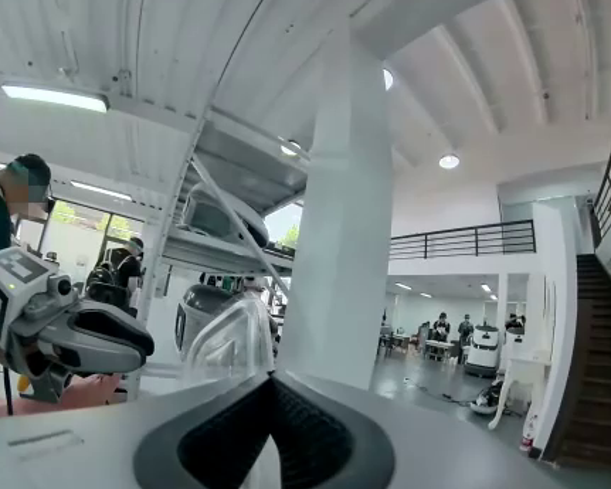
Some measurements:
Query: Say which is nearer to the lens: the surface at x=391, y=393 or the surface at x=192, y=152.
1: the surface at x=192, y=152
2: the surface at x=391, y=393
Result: 1
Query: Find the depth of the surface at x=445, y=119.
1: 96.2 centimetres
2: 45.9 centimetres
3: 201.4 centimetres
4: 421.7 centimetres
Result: 4
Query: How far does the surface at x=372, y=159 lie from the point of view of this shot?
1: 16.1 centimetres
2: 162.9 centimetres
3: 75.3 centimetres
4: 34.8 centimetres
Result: 3
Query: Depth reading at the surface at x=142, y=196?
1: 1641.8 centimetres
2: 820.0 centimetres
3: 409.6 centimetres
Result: 3
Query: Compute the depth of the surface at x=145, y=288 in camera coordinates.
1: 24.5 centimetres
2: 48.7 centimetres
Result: 2
